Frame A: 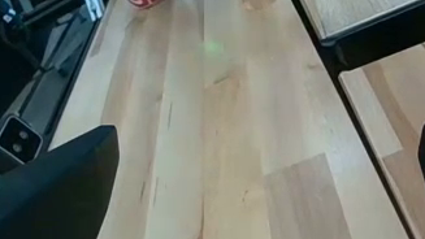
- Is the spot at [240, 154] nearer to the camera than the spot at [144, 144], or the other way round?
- The spot at [240, 154]
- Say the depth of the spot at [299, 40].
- 14.5 inches
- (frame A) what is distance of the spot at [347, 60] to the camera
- 4.1 inches
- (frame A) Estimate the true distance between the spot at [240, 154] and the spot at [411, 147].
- 4.8 inches
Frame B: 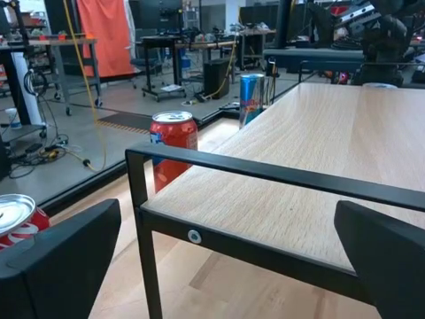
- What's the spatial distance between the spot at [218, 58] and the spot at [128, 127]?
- 106.4 inches
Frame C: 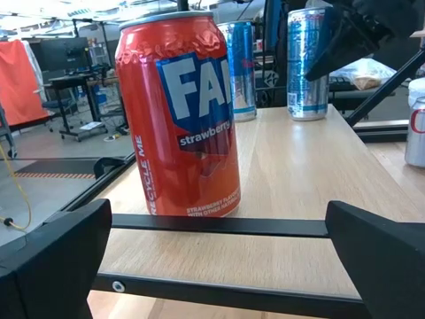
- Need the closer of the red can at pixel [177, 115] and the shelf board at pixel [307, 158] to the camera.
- The red can
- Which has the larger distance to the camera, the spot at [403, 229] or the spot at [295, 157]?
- The spot at [295, 157]
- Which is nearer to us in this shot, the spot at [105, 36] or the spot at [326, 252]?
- The spot at [326, 252]
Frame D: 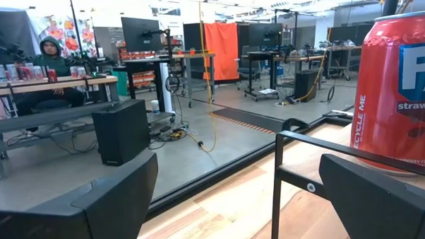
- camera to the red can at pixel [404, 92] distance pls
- 6.1 inches
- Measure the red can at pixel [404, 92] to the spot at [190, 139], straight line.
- 115.6 inches
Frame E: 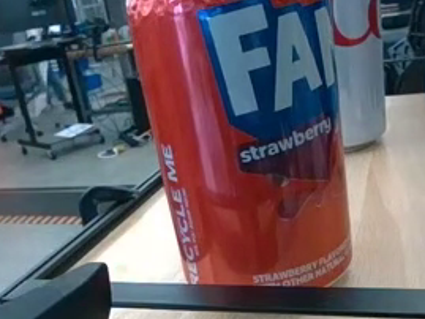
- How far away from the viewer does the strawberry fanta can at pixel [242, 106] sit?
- 7.0 inches
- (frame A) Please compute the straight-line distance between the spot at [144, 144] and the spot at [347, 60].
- 11.8 inches
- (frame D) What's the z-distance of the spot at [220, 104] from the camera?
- 182.0 inches
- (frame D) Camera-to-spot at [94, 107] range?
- 100.0 inches
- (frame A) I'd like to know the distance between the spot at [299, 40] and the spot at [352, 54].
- 10.8 inches
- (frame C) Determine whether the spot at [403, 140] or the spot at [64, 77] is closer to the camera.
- The spot at [403, 140]
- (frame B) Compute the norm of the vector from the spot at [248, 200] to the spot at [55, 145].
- 129.5 inches
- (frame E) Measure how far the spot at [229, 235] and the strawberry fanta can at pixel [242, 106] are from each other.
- 2.0 inches
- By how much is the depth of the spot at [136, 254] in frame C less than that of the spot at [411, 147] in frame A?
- 3.0 inches
